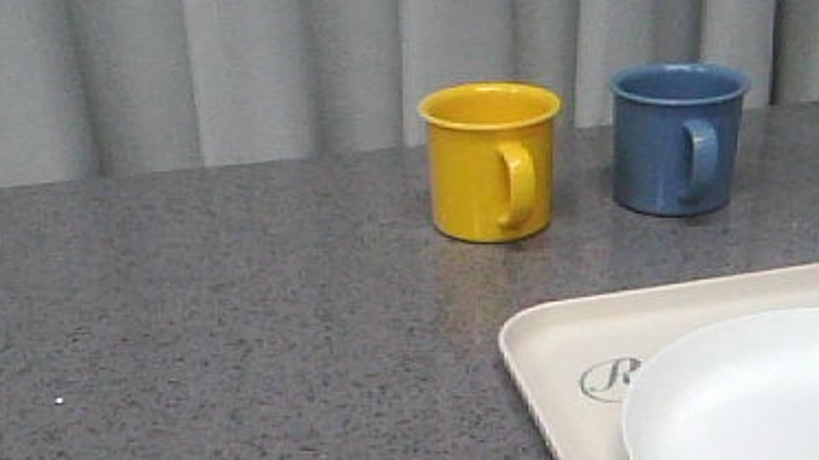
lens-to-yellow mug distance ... 578 millimeters
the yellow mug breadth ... 66 millimeters
